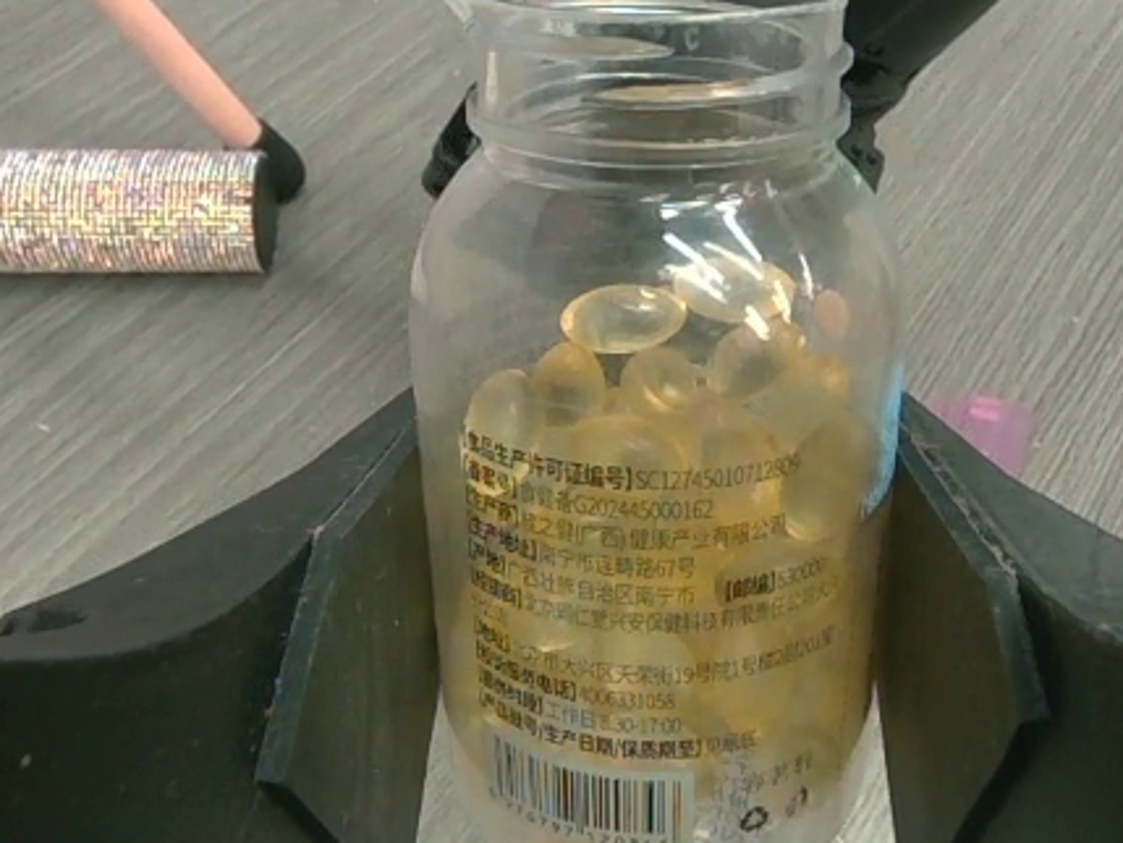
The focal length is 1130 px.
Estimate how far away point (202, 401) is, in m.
0.341
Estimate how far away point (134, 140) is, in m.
0.407
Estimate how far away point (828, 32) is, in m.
0.097
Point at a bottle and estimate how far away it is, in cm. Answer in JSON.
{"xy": [655, 307], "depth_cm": 9.3}
